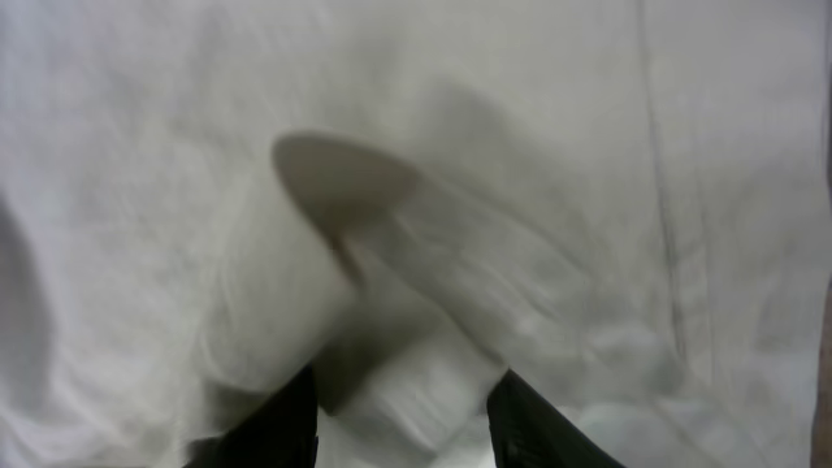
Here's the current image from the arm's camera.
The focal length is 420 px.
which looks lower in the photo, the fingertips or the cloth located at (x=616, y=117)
the fingertips
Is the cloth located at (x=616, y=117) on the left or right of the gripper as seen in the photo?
right
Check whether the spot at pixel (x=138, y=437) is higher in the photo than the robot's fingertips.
no
